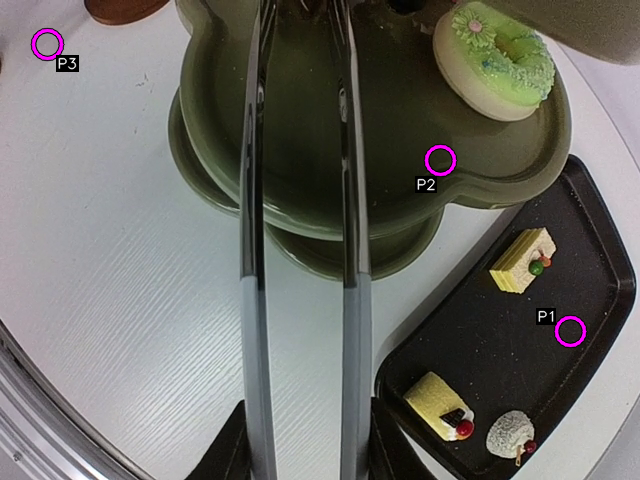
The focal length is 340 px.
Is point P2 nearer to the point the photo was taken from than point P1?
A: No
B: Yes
B

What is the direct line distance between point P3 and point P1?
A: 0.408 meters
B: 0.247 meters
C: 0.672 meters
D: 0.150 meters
C

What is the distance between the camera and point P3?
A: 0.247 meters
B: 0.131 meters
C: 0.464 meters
A

